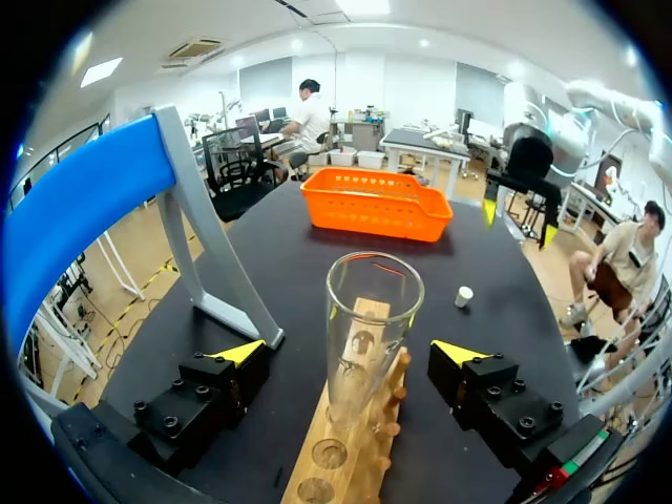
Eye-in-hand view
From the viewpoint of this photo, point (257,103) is 4341 mm away.
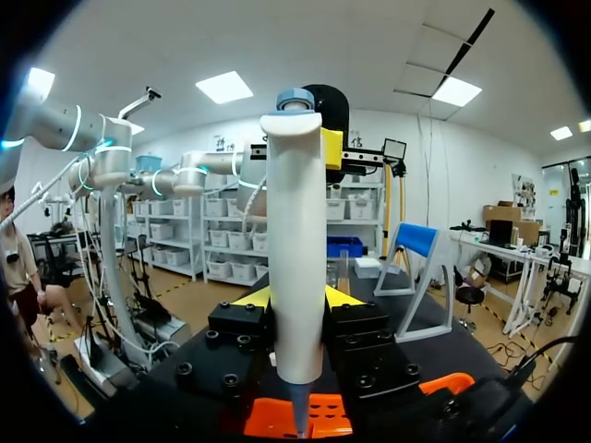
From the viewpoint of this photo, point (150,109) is 2090 mm away.
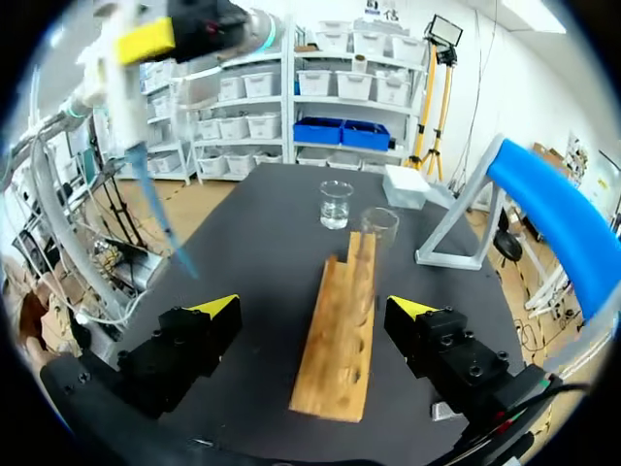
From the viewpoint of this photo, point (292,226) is 432 mm away.
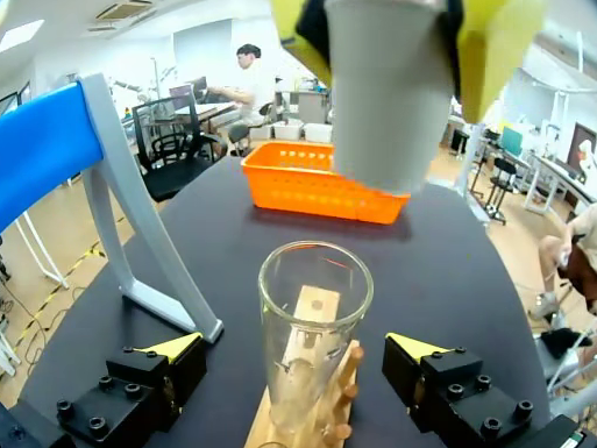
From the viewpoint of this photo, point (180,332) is 235 mm away.
